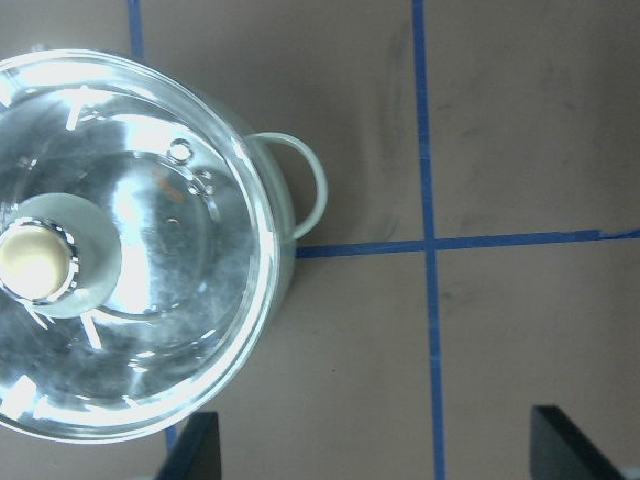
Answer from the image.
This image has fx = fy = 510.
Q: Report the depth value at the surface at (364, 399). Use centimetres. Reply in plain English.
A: In this image, the depth of the surface at (364, 399) is roughly 46.9 centimetres.
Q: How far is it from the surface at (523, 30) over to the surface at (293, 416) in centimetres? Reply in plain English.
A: The Euclidean distance from the surface at (523, 30) to the surface at (293, 416) measures 40.2 centimetres.
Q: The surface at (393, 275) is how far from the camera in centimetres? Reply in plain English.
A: Measured from the camera, the surface at (393, 275) is 45.6 centimetres away.
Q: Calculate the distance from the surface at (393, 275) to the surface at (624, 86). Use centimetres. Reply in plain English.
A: The surface at (393, 275) and the surface at (624, 86) are 26.4 centimetres apart.
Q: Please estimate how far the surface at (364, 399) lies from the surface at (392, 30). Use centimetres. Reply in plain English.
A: The 3D distance between the surface at (364, 399) and the surface at (392, 30) comes to 33.0 centimetres.
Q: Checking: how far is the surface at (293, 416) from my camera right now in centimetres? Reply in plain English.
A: From the look of it, the surface at (293, 416) is 47.2 centimetres from the camera.
